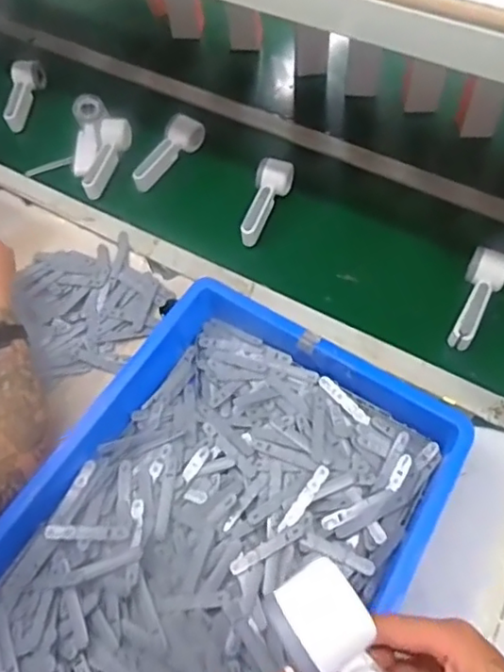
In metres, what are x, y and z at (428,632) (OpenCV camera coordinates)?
(0.116, 0.192, 0.420)

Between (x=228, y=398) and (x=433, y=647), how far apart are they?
17.44 inches

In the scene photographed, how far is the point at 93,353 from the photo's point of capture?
874mm

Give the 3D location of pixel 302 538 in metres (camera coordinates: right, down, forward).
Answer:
(0.059, 0.229, 0.726)

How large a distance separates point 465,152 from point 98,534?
0.871 m

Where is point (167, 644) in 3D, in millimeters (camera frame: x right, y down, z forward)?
(-89, 323, 689)

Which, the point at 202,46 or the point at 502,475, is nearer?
the point at 502,475

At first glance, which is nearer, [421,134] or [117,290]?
[117,290]

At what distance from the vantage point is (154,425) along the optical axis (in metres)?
0.798

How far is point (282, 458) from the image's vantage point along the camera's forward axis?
2.540 ft

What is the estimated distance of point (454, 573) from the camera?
73.6 centimetres

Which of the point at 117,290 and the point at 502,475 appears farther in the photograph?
the point at 117,290

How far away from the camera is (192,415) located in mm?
804

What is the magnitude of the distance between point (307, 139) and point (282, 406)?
0.522 metres

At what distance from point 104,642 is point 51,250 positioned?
21.88 inches

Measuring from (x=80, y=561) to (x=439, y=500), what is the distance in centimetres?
40.6

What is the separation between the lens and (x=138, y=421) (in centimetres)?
80.3

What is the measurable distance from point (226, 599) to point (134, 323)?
0.389m

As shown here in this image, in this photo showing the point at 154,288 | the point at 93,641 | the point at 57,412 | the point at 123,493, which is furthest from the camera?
the point at 154,288

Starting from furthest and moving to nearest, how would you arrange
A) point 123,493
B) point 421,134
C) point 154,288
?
point 421,134, point 154,288, point 123,493

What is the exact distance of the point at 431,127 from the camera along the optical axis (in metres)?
1.067

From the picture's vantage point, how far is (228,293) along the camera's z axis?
821 millimetres

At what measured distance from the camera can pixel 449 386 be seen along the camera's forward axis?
838 mm
